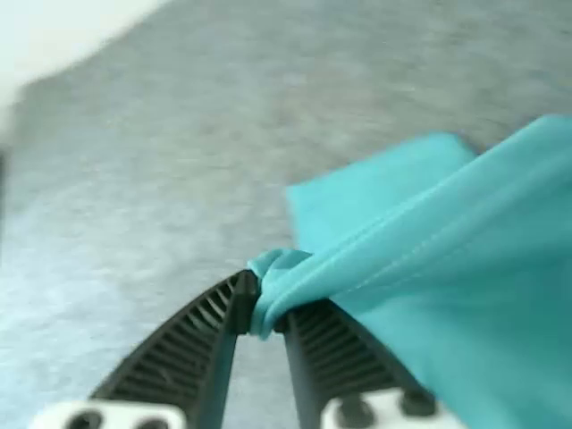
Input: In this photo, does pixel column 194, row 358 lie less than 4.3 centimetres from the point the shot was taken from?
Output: No.
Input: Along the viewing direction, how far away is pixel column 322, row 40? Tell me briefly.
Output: Measured from the camera, pixel column 322, row 40 is 32.2 centimetres away.
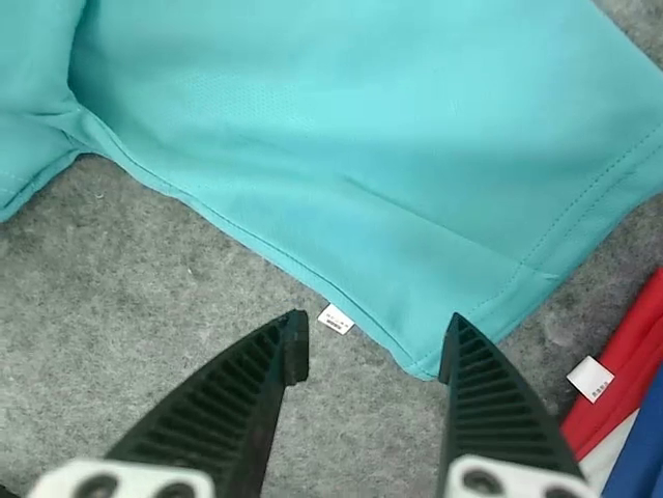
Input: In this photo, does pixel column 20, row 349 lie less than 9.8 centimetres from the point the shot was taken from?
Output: No.
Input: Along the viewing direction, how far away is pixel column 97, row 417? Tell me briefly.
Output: Measured from the camera, pixel column 97, row 417 is 22.3 centimetres away.
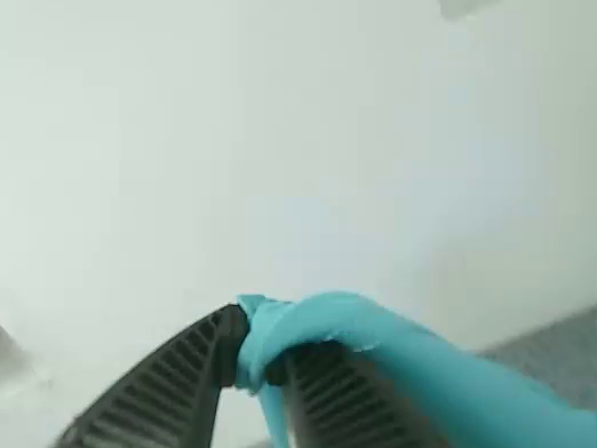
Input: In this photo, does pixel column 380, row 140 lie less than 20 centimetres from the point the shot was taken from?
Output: No.
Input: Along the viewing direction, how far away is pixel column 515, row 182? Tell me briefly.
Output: Measured from the camera, pixel column 515, row 182 is 52.0 centimetres away.
